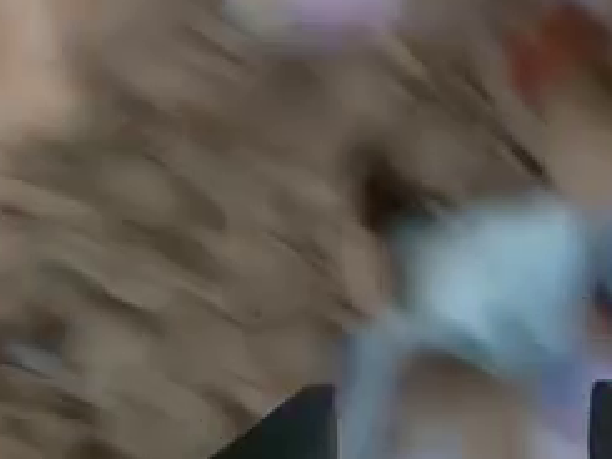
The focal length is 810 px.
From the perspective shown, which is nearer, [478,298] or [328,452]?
[328,452]

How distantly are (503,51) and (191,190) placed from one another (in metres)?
0.07

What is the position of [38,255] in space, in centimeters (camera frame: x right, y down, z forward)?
(-5.7, 0.6, 18.2)

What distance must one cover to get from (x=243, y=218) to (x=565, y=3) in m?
0.09

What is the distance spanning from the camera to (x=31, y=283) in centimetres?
18.2

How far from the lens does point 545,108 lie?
0.22 metres

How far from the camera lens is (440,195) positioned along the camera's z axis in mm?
170

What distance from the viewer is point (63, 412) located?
0.582 feet

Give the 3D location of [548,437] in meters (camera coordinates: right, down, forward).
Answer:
(0.056, 0.048, 0.179)

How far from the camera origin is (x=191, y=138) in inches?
6.94

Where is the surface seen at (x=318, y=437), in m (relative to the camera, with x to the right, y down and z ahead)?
(0.002, 0.023, 0.090)

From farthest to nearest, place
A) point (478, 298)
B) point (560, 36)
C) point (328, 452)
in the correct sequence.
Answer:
1. point (560, 36)
2. point (478, 298)
3. point (328, 452)

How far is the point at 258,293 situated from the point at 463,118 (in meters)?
0.06

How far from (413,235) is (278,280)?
0.100ft

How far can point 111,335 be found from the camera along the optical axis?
179 mm

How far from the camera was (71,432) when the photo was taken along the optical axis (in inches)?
6.97

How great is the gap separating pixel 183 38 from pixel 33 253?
0.06m

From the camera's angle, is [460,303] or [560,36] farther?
[560,36]

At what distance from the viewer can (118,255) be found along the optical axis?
181 mm

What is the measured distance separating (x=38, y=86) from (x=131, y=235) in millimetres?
82

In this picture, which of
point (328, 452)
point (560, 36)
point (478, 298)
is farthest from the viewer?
point (560, 36)

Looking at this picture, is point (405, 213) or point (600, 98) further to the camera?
point (600, 98)

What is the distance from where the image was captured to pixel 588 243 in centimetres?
17.4
